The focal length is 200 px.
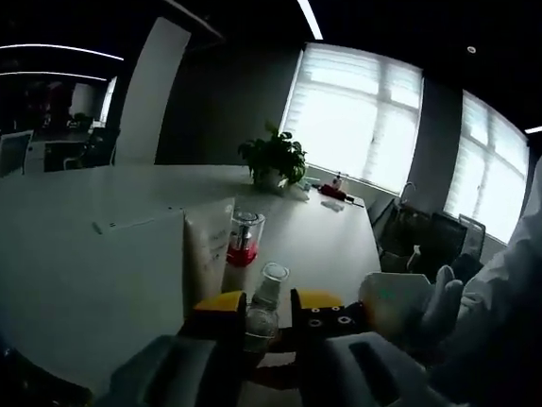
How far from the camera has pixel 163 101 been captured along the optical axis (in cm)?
232.3

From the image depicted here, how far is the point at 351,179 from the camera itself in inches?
91.33

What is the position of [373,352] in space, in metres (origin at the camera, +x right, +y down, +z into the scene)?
(0.034, 0.049, 0.045)

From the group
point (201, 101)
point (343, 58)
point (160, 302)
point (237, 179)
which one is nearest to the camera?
point (160, 302)

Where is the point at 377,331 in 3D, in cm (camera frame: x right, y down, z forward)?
(6.6, 8.1, 9.3)

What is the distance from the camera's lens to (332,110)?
2293mm

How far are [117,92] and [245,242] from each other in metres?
3.191

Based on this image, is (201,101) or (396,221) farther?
(201,101)

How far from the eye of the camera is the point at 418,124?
5.983 feet

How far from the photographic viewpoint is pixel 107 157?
4.626 feet

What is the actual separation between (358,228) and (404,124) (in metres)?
2.015

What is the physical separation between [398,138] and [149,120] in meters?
3.325

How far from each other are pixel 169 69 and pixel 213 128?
1.216 metres

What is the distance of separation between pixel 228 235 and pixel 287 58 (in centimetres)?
303.0

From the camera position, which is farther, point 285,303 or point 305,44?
point 305,44

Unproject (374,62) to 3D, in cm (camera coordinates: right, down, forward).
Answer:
(139.4, -187.7, 190.8)

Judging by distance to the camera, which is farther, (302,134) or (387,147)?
(302,134)

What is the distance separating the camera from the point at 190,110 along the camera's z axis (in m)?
2.707

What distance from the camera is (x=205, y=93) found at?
268.7 cm

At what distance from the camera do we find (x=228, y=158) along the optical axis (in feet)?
9.360

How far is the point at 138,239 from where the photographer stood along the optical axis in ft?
1.134

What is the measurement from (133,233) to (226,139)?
270.7 cm

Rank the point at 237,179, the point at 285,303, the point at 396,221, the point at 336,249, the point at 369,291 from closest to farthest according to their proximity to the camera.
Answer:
the point at 369,291
the point at 285,303
the point at 336,249
the point at 237,179
the point at 396,221
